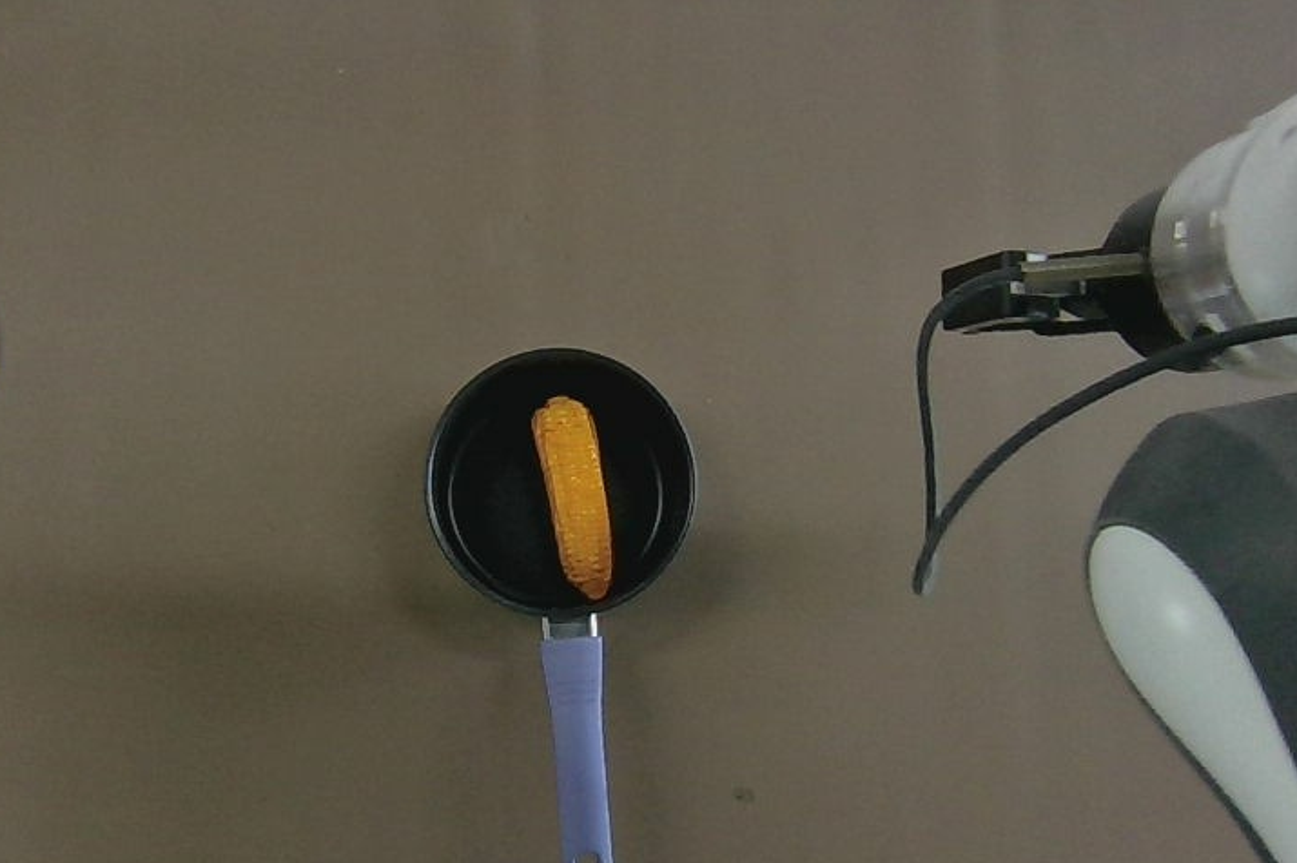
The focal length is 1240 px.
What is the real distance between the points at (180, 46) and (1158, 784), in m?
0.874
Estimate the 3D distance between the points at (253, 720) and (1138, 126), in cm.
77.2
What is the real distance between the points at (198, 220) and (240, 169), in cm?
4.8
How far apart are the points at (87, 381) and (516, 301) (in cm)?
31.1
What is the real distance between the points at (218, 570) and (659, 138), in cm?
44.6
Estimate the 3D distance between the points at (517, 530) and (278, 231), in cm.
27.7
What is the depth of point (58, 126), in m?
0.903
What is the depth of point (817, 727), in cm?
85.4
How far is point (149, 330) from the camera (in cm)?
89.2
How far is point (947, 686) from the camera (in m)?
0.862
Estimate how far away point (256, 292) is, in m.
0.893
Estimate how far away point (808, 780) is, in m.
0.853
